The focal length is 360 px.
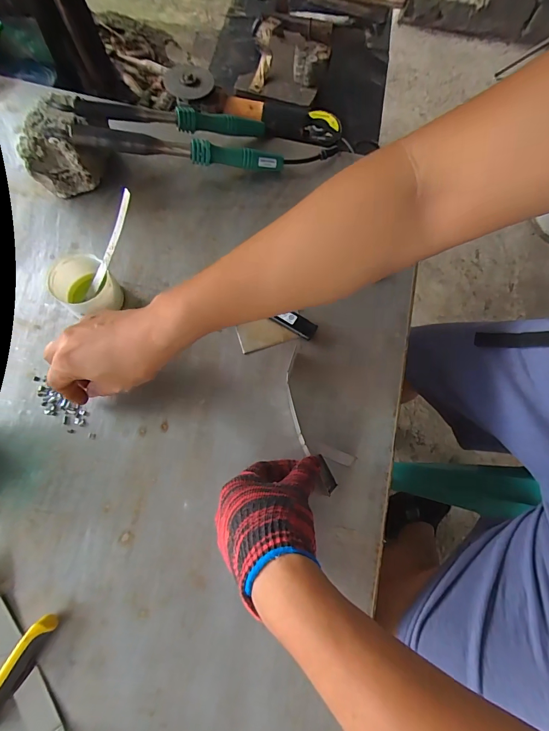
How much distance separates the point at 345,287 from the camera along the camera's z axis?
306 millimetres

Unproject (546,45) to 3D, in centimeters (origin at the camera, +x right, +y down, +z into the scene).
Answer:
(133.8, -157.5, 177.2)

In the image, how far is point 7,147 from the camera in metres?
0.521

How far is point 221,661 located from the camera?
337 millimetres

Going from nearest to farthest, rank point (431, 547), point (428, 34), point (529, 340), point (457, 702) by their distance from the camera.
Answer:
point (457, 702) < point (529, 340) < point (431, 547) < point (428, 34)

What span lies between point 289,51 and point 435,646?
3.674ft

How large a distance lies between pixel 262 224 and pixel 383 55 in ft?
2.665

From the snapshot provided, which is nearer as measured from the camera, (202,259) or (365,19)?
(202,259)

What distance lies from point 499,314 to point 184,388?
1.384 meters

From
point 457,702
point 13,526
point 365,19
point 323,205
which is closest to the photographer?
point 457,702

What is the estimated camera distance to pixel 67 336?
32.6 cm

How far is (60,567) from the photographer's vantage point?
13.88 inches

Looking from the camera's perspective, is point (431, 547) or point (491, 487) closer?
point (491, 487)

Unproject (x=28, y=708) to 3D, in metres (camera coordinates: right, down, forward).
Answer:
(-0.221, 0.308, 0.323)

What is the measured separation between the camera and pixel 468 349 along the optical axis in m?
0.541

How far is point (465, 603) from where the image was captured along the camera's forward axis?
0.358m

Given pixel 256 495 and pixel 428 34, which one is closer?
pixel 256 495

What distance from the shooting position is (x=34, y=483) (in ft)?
1.249

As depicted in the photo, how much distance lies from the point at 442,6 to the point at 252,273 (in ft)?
8.967

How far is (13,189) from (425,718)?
0.682 meters

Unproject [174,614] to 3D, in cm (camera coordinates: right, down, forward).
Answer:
(-9.6, 23.9, 34.6)

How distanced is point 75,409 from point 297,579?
306mm

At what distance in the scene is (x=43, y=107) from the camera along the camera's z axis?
0.446 m
